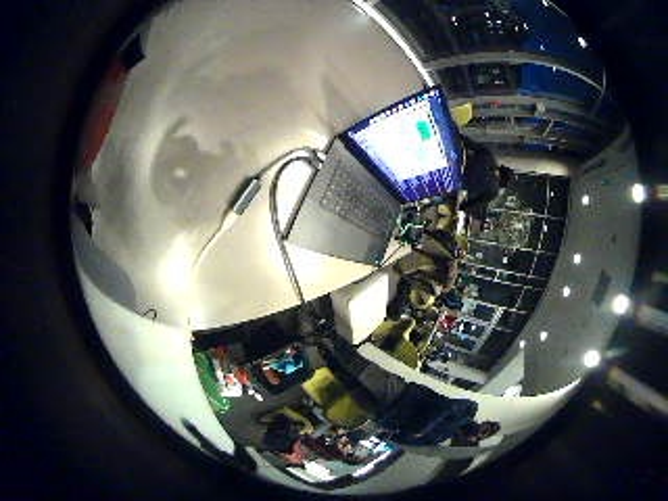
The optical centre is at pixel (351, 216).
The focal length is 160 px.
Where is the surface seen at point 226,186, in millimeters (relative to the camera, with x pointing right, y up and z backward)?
(-201, 36, -202)

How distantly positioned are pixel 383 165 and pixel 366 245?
0.747ft

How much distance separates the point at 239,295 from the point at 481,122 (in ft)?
14.439

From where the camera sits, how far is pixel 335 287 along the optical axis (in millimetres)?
399

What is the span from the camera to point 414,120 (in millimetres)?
268

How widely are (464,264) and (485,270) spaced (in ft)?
2.686

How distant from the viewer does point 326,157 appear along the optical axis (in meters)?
0.312

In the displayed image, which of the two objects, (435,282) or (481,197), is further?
(435,282)

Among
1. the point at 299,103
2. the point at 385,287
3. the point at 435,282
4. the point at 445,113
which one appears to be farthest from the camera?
the point at 385,287

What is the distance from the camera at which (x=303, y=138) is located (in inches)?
11.29

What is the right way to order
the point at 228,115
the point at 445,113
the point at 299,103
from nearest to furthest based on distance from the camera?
the point at 228,115, the point at 445,113, the point at 299,103

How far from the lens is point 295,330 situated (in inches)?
39.13

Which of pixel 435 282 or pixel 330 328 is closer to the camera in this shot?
pixel 330 328

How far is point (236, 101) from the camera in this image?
0.184 metres

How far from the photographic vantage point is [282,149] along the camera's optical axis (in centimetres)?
26.1

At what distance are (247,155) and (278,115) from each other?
0.094 m

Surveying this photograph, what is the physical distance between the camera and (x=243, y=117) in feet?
0.654

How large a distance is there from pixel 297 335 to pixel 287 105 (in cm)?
147.0

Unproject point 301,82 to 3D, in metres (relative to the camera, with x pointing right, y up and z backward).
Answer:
(-0.108, 0.262, -0.256)

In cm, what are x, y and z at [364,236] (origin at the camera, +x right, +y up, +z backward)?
(2.9, -7.7, -43.4)

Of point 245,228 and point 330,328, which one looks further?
point 330,328

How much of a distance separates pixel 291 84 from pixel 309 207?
0.253 metres

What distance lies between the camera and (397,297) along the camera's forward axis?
6.964 ft
